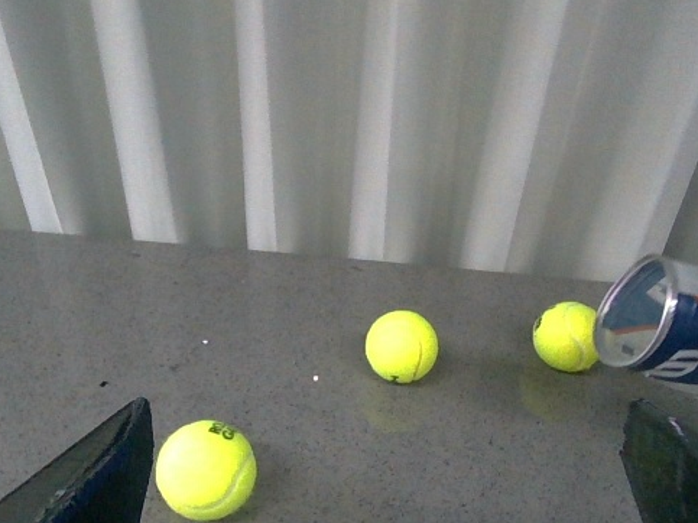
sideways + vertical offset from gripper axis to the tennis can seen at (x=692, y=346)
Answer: Right 19.9 cm, then down 11.6 cm.
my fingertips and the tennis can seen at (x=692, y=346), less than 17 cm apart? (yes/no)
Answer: No.
